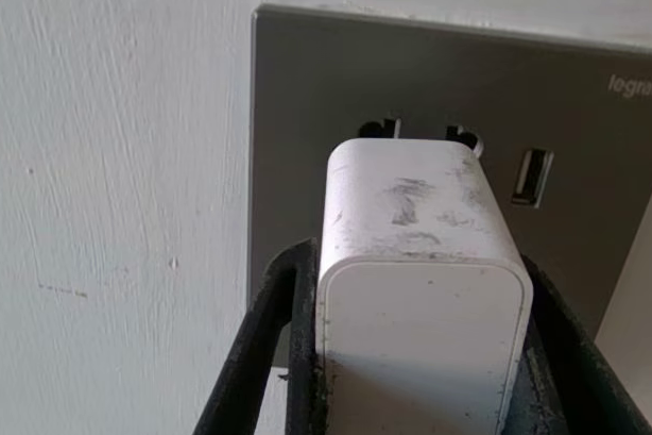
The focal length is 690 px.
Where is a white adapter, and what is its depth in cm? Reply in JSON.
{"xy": [421, 384], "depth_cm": 9.9}
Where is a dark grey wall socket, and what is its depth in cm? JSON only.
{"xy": [587, 149], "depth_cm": 14.3}
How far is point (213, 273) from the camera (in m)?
0.176
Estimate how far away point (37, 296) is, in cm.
18.3
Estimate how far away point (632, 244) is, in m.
0.156
